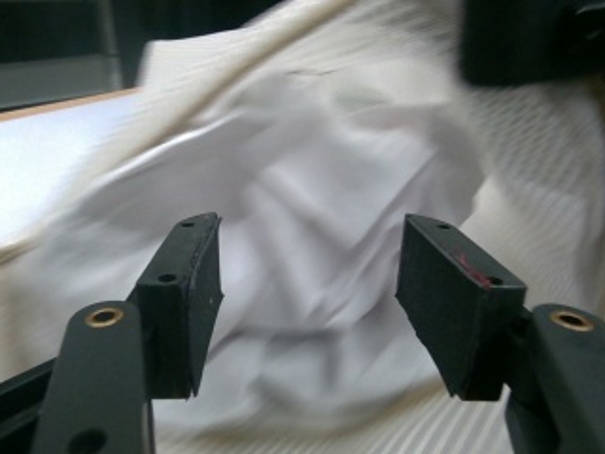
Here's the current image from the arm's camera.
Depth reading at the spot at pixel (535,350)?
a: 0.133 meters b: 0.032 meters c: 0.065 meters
c: 0.065 meters
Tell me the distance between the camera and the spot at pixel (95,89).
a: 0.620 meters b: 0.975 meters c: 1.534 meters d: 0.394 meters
c: 1.534 meters
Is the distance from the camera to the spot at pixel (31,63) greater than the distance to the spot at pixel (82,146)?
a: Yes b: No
a: Yes
